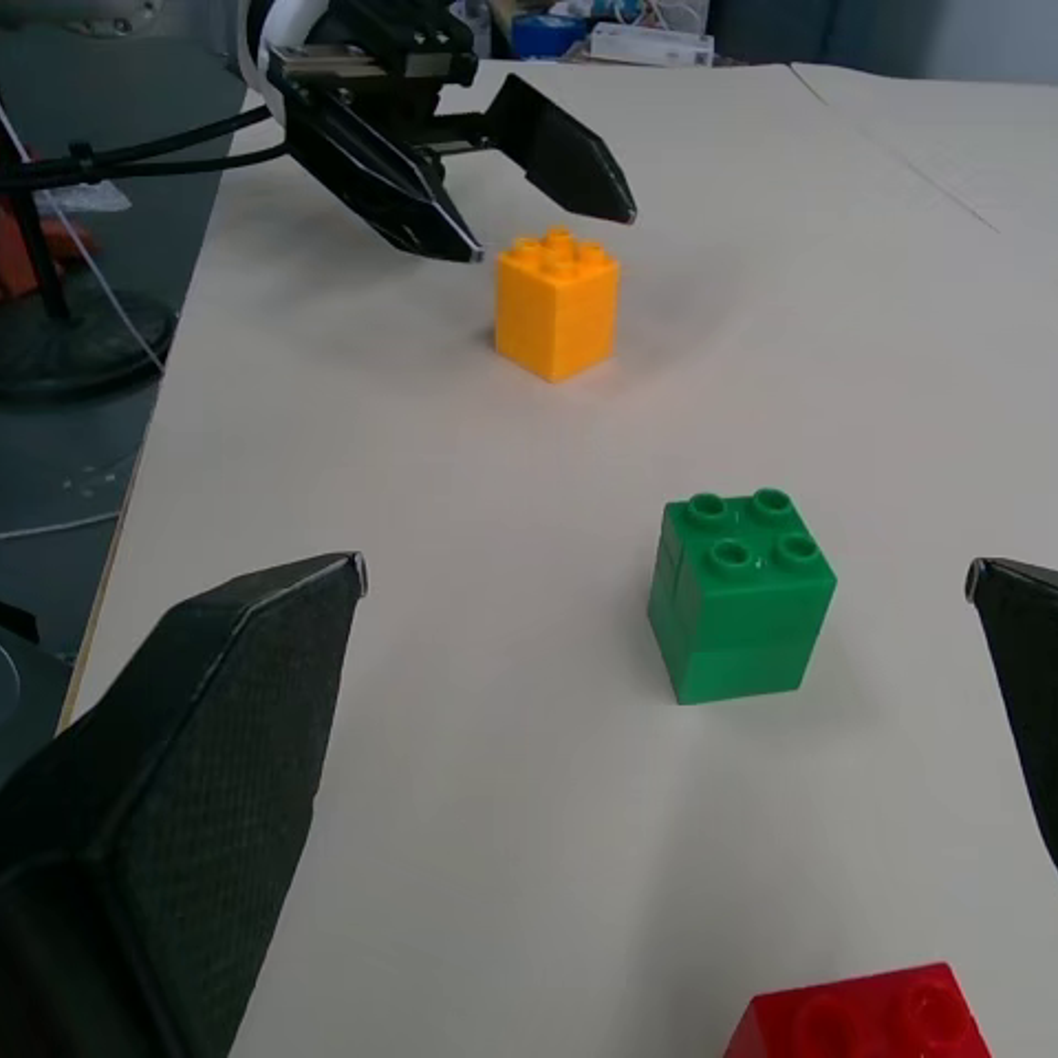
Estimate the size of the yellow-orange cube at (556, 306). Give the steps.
True size ≈ 4.7 cm
Opposite edges: (554, 380), (560, 230)
Apparent size = √((560 − 554)² + (380 − 230)²) = 150 px
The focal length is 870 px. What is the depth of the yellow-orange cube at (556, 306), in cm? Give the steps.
Depth = focal length × true size ÷ apparent size = 870 × 4.7 ÷ 150 = 27.3 cm
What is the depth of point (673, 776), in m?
0.182
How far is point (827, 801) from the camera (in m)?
0.180
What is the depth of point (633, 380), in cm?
30.0
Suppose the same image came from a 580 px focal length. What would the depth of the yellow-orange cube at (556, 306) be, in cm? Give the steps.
Depth = focal length × true size ÷ apparent size = 580 × 4.7 ÷ 150 = 18.2 cm
